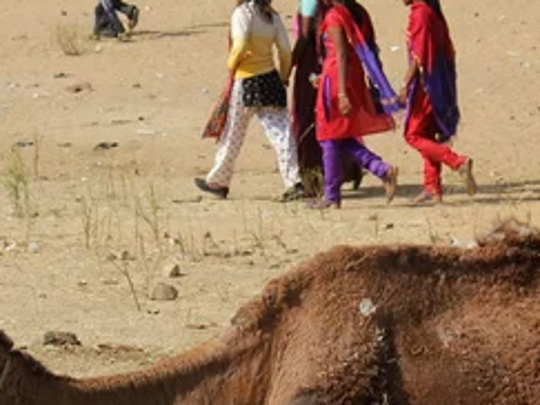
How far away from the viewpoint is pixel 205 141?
18.5 m

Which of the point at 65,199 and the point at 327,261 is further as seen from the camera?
the point at 65,199

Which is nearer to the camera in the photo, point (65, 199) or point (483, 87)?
point (65, 199)

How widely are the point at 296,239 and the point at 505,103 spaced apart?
25.5 feet

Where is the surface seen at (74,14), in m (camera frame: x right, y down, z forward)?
(-2.72, -2.61, 27.89)

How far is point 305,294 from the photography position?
5.78 meters

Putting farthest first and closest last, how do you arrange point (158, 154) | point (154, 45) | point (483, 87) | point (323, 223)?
point (154, 45), point (483, 87), point (158, 154), point (323, 223)

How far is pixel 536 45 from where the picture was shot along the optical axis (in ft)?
76.9

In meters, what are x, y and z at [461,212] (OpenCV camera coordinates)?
(1.31, 0.07, 13.66)

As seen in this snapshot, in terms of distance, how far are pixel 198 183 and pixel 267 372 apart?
9098 millimetres

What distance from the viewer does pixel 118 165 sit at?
56.5 feet

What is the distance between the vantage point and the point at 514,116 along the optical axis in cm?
1915

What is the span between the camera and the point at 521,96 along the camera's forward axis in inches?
801

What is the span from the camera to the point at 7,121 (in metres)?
20.3

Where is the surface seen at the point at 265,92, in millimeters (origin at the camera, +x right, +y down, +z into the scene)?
(-32, -786, 14300)

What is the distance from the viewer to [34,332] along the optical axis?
9797 millimetres

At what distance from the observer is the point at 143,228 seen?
13.0 meters

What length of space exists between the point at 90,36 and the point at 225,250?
1380cm

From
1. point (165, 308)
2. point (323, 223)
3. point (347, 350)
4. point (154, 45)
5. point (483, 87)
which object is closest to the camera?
point (347, 350)

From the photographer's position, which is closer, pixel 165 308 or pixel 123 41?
pixel 165 308

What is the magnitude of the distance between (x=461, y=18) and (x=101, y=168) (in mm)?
9713

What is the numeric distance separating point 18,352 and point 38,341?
395cm

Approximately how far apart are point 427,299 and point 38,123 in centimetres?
1440
